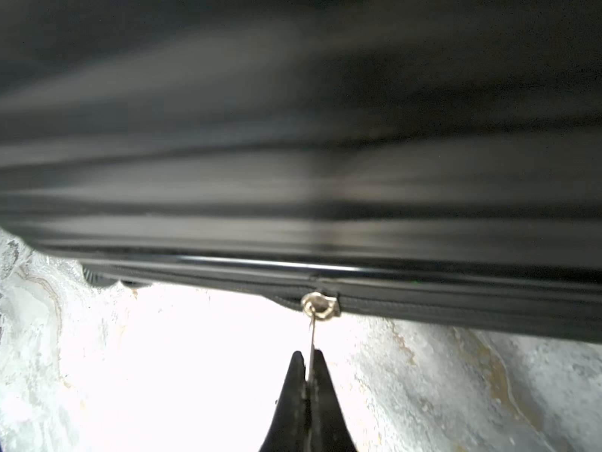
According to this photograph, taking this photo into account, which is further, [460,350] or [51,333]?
[51,333]

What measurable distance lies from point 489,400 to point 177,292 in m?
0.25

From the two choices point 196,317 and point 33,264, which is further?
point 33,264

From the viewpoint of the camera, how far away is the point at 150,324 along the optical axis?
23.9cm

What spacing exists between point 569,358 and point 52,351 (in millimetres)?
422

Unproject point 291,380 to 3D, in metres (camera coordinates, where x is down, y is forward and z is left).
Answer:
(0.044, 0.077, 0.003)

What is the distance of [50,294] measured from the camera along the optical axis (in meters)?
0.29

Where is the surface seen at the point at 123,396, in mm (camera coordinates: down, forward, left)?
(134, 222, 149)

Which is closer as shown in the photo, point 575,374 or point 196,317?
point 575,374

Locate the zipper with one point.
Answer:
(467, 309)

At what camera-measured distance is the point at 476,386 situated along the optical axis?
0.15 m

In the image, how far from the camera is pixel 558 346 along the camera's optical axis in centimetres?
14.2

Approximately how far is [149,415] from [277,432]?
0.21 metres

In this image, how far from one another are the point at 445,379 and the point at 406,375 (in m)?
0.02

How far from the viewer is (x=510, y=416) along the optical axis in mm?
139

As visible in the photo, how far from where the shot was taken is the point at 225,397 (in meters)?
0.20

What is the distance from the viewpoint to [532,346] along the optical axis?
146mm

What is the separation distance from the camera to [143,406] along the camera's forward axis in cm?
21.3
